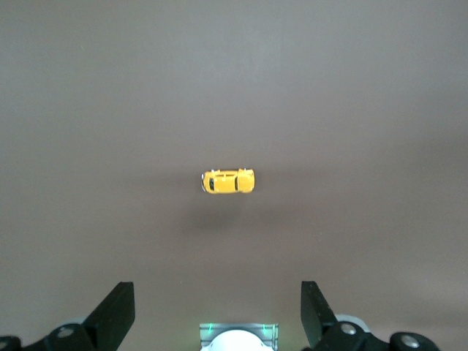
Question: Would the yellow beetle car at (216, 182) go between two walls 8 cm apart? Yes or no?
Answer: Yes.

